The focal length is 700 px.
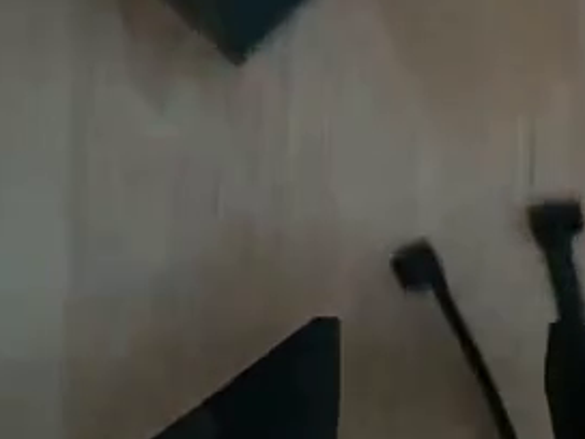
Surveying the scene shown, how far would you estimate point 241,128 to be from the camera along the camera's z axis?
122 mm

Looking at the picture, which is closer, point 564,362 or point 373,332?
point 564,362

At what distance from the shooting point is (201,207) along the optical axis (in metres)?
0.121

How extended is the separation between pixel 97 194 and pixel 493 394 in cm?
7.5

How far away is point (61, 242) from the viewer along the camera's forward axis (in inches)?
4.71

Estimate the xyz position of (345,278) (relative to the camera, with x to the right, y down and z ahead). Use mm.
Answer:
(9, 10, 120)

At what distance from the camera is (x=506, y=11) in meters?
0.127

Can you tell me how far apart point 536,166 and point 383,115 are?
0.097 feet

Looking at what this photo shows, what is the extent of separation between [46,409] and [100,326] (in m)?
0.015

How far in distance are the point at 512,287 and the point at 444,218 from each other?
0.017 metres

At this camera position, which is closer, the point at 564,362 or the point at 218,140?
the point at 564,362

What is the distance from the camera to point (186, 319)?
119 mm

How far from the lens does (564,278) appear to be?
12.1 centimetres

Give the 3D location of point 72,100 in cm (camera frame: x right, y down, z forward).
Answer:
(-3.6, -2.0, 12.2)

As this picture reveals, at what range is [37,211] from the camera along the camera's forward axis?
12.0 centimetres

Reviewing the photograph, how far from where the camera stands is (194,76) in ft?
0.404

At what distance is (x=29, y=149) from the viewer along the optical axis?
0.121 m

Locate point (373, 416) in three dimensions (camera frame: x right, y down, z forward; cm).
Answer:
(1.4, 3.3, 11.7)

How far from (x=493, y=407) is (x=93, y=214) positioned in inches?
2.97

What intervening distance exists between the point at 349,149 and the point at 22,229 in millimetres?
56
